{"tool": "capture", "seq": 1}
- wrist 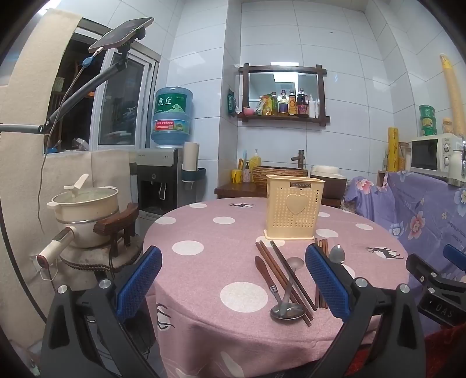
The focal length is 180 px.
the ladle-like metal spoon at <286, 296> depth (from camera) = 23 centimeters
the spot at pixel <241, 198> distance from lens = 88 centimeters
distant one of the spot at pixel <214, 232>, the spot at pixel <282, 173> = the spot at pixel <282, 173>
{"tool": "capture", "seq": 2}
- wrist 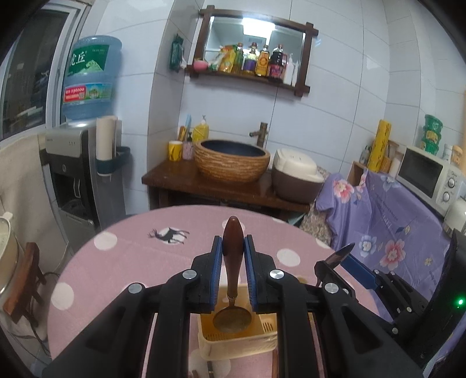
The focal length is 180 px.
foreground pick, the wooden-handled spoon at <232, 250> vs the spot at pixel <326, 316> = the spot at pixel <326, 316>
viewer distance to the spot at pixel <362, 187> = 91 centimeters
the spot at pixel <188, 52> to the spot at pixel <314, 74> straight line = 81 centimeters
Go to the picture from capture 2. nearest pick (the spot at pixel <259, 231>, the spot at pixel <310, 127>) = the spot at pixel <259, 231>
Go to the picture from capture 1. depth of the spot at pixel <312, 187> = 40 centimeters
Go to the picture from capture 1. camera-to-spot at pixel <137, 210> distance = 59 centimeters
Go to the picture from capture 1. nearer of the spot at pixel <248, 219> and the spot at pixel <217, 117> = the spot at pixel <248, 219>
